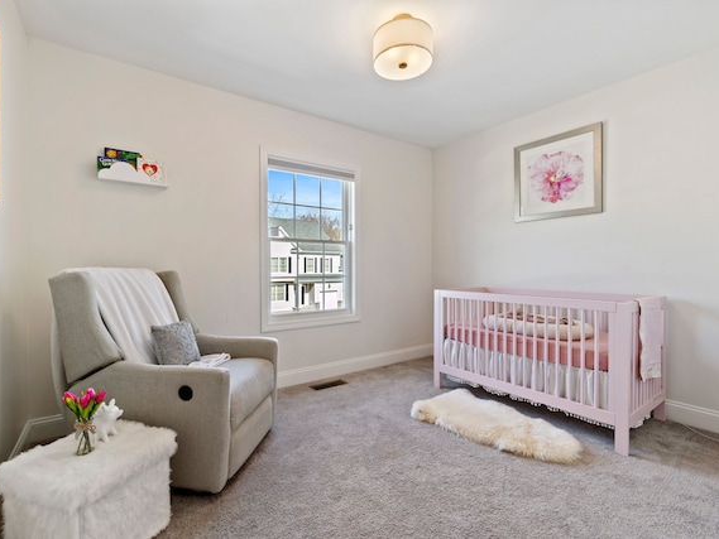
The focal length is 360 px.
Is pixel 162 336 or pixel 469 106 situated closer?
pixel 162 336

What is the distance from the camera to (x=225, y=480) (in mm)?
1523

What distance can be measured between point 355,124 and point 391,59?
54.8 inches

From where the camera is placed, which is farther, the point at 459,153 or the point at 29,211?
the point at 459,153

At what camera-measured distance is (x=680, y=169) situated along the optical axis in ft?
7.72

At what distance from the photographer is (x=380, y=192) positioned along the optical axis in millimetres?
3606

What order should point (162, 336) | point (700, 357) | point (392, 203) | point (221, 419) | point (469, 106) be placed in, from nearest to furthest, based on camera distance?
point (221, 419), point (162, 336), point (700, 357), point (469, 106), point (392, 203)

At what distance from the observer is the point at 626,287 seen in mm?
2582

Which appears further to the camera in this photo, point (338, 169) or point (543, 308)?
point (338, 169)

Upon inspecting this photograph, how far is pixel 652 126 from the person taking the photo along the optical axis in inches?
96.9

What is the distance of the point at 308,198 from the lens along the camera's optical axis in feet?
10.5

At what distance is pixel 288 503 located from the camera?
1.50 metres

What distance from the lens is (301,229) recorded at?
316 centimetres

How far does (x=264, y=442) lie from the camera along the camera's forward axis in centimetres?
200

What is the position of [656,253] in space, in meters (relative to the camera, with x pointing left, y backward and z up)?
(-1.96, -2.45, 0.11)

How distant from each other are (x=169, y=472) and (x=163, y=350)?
615mm

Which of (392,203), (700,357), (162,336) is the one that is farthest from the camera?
(392,203)

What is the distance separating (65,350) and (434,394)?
2.33 meters

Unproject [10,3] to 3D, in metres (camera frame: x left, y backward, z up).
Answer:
(1.72, -1.72, 1.31)

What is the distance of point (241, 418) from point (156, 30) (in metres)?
2.14

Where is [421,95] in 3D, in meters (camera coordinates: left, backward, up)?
(-0.46, -2.74, 1.32)

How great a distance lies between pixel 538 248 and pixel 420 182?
1.43 m

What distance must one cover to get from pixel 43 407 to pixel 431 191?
371cm
